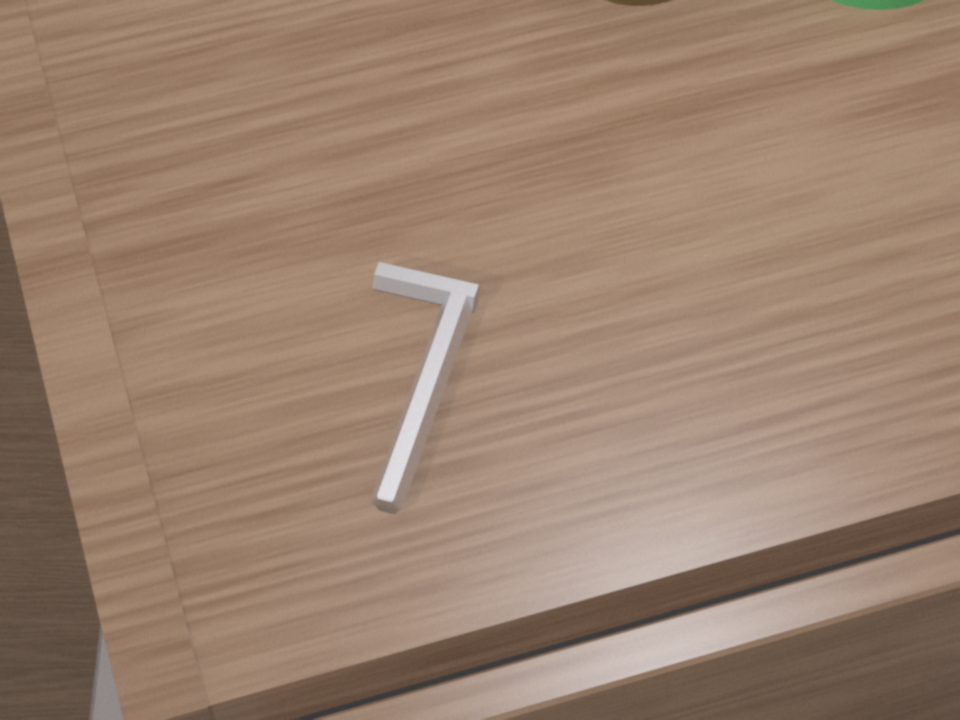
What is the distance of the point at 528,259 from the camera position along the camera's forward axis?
19.53 inches

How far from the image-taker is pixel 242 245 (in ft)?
1.638

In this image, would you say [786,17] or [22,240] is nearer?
[22,240]

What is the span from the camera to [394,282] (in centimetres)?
48.6

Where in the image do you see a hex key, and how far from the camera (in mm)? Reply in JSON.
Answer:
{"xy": [427, 375], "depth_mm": 471}

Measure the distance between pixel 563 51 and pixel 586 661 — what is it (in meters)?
0.157

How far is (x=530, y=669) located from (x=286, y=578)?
5.5cm

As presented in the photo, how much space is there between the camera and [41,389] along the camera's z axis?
1826 millimetres

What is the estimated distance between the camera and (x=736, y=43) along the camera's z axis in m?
0.532

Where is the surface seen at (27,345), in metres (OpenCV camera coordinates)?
(-0.386, -0.012, 1.851)

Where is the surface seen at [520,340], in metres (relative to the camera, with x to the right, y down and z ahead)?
(0.009, -0.004, 0.483)

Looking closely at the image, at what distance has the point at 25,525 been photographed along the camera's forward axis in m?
1.753

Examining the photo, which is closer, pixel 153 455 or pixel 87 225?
pixel 153 455

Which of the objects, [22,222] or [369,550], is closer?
[369,550]

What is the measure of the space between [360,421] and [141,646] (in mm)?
69

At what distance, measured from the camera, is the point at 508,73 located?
1.730 ft

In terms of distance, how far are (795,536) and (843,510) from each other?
12 mm

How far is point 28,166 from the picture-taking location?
20.17 inches
